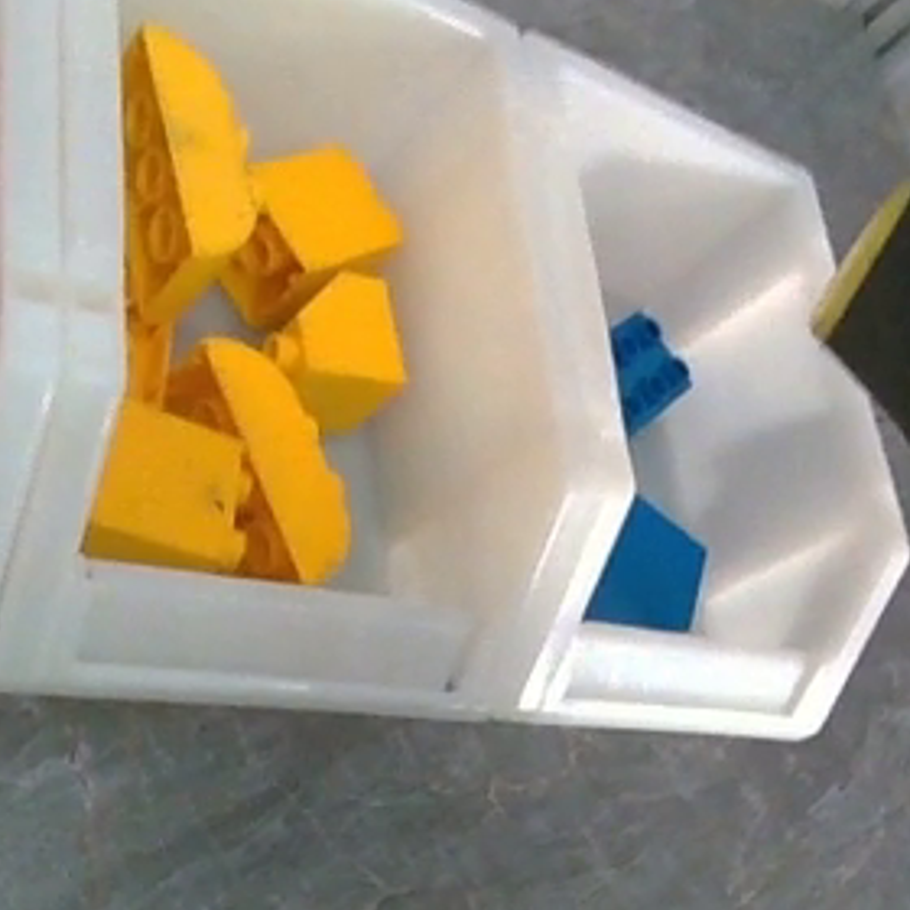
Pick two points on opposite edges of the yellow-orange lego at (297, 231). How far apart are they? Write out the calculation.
Actual size ≈ 3.3 cm
Endpoints: (257, 165), (325, 276)
Size in pixels = √((325 - 257)² + (276 - 165)²) = 130 px
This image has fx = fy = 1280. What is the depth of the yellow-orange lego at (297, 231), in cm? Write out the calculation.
Depth = focal length × actual size / size in pixels = 1280 × 3.3 / 130 = 32.5 cm
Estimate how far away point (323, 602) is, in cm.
27.6
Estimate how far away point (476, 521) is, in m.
0.32
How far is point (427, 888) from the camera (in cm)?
32.0
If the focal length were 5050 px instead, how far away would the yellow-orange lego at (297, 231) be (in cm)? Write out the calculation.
Depth = focal length × actual size / size in pixels = 5050 × 3.3 / 130 = 128.2 cm
